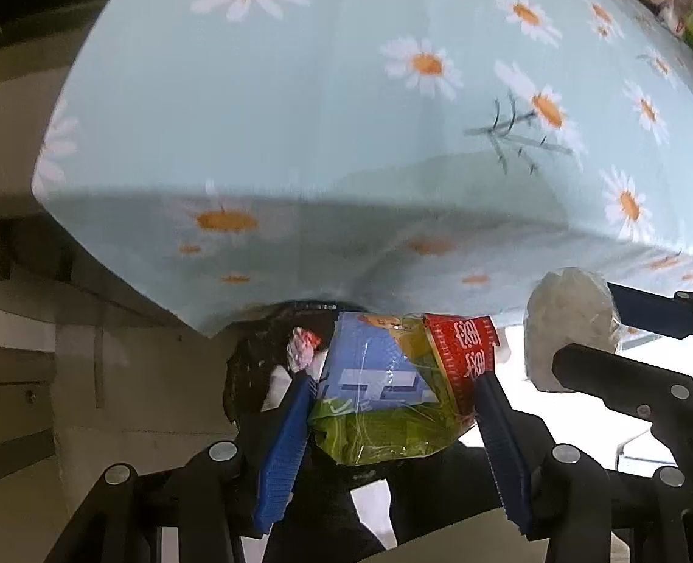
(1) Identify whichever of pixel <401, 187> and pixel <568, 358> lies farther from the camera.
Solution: pixel <401, 187>
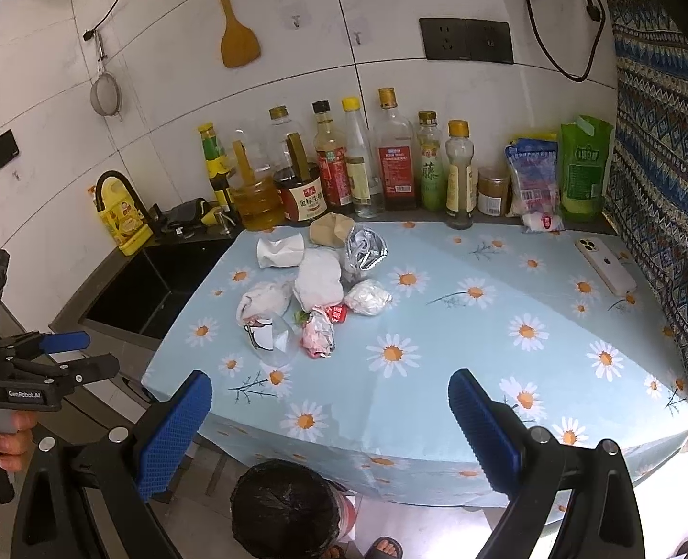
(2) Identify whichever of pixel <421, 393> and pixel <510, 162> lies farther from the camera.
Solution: pixel <510, 162>
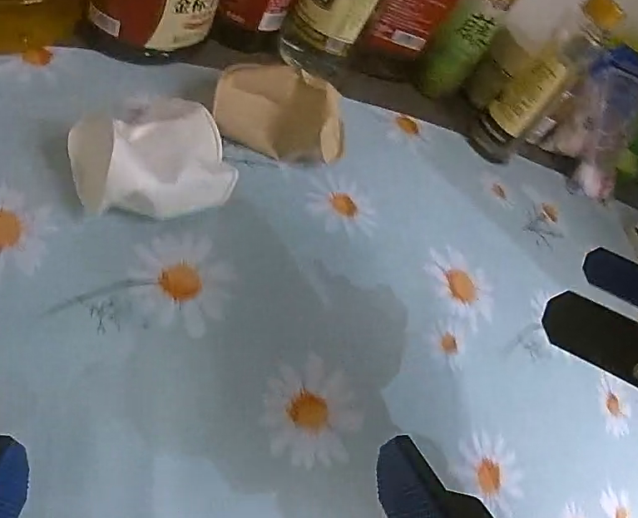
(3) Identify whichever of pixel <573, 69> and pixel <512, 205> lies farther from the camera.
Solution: pixel <512, 205>
